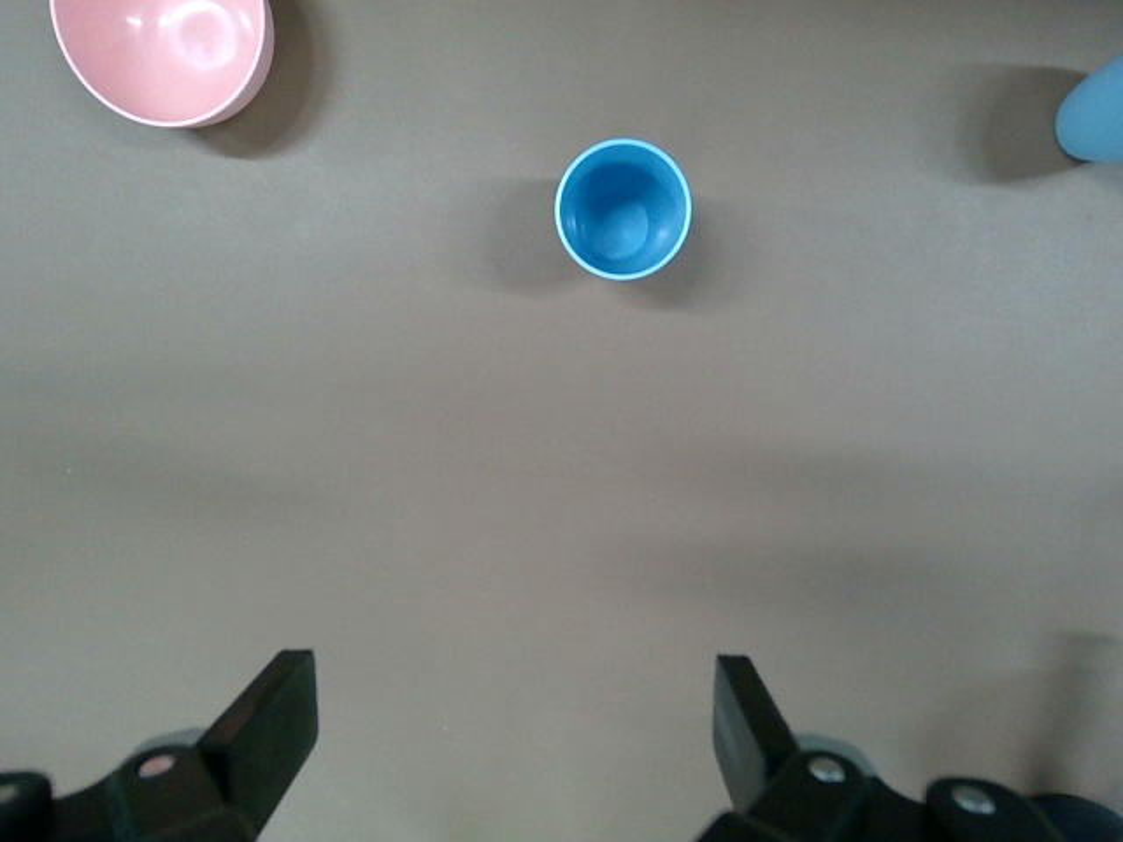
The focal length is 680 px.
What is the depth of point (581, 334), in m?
0.510
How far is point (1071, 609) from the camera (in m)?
0.543
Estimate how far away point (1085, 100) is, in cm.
44.0
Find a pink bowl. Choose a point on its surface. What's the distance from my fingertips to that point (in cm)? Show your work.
Where the fingertips would meet: at (521, 670), depth ≈ 16.4 cm
Pink bowl: at (160, 55), depth ≈ 46.6 cm
Ahead = object depth - fingertip depth = 46.6 - 16.4 = 30.2 cm
Right of the fingertips ≈ -27.0 cm
Down from the fingertips ≈ -31.6 cm
Total distance = √(ahead² + right² + down²) = √(30.2² + (-27.0)² + (-31.6)²) = 51.4 cm
